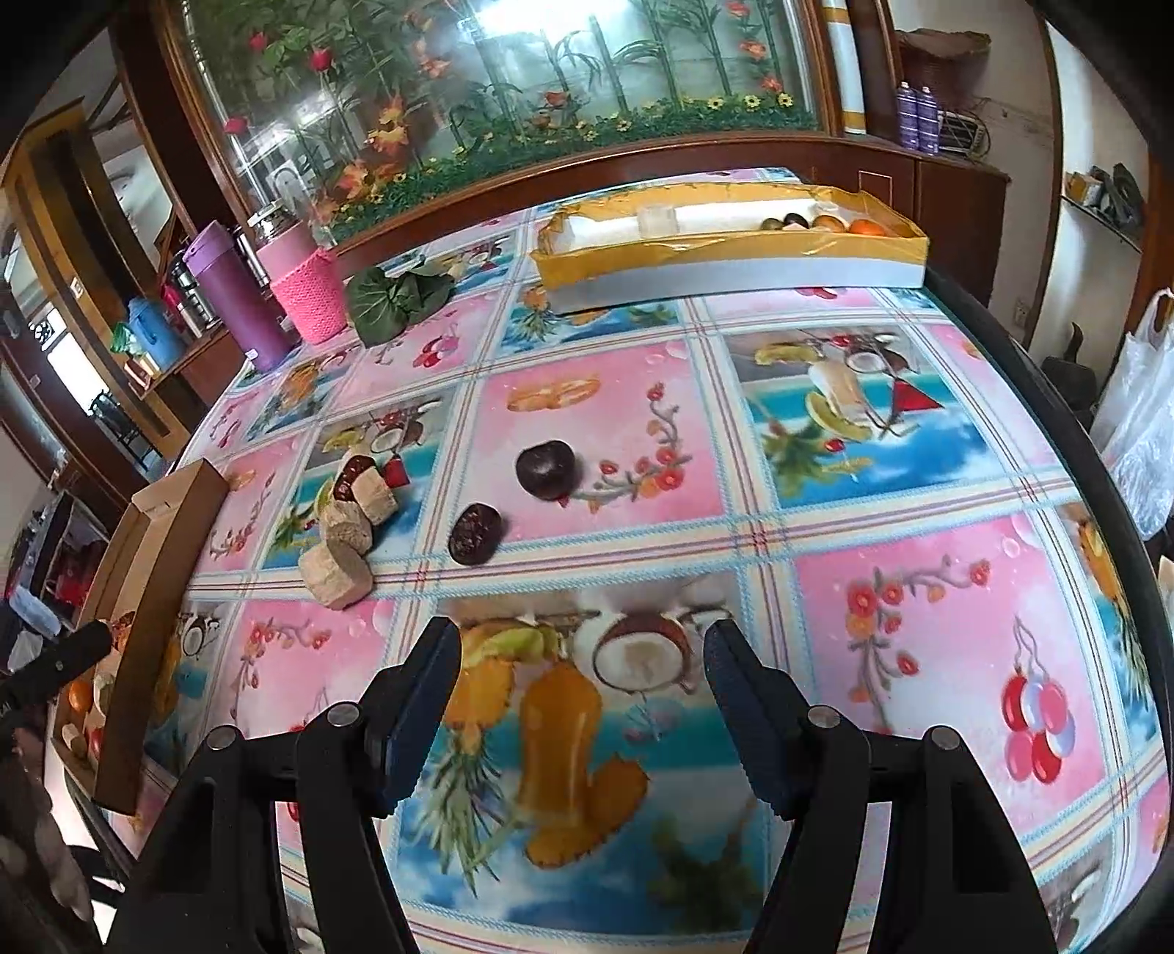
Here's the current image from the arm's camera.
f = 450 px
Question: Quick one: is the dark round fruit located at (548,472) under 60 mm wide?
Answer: yep

